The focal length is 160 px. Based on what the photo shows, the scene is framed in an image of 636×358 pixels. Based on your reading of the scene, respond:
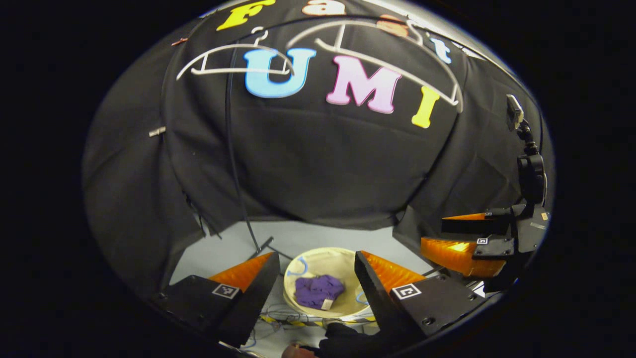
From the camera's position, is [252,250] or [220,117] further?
[252,250]

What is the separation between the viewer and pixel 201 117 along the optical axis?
616 mm

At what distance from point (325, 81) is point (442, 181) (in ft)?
3.669

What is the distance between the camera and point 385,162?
94.8cm

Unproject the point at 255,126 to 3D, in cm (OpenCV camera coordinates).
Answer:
(-31.2, -31.5, 72.1)

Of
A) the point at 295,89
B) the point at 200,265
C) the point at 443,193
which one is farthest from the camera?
the point at 443,193

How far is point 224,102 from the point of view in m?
0.586

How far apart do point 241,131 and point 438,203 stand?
4.914ft

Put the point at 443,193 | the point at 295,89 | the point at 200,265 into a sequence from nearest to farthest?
1. the point at 295,89
2. the point at 200,265
3. the point at 443,193

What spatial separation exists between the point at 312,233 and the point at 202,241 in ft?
3.049

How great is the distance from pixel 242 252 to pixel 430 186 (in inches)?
62.34

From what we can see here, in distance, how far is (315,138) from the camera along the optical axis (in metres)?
0.806

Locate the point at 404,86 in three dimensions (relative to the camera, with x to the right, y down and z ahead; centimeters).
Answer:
(45.7, -56.3, 60.1)

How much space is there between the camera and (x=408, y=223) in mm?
1281

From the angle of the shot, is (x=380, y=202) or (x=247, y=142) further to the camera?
(x=380, y=202)

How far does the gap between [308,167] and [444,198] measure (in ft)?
3.544

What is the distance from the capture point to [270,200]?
3.562 ft

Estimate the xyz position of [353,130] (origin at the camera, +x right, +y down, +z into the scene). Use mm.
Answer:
(192, -308, 796)

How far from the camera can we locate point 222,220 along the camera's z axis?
1051 millimetres

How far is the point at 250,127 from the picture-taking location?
0.718m

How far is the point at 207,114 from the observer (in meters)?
0.610

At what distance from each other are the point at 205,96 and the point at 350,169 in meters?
0.965
